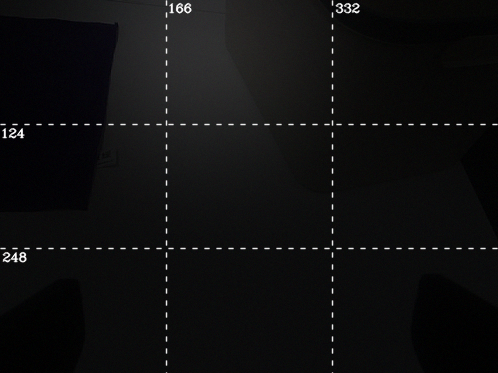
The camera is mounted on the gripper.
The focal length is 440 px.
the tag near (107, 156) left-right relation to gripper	left
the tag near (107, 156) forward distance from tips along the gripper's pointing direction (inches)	13.5
